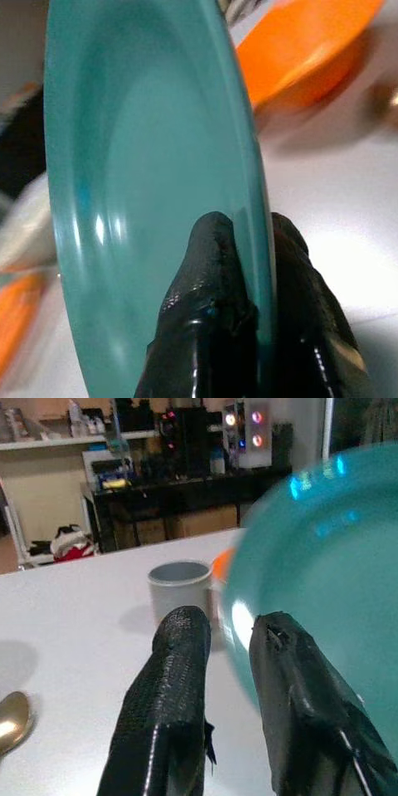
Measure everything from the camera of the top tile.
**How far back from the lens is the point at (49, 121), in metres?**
Around 0.188 metres.

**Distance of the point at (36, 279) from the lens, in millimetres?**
Around 500 millimetres.

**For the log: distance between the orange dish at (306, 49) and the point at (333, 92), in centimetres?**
Around 7.1 centimetres.

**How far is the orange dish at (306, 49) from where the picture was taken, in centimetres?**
Around 34.1 centimetres.

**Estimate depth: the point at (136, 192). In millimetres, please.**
Around 162 millimetres.

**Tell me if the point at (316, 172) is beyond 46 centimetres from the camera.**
No.

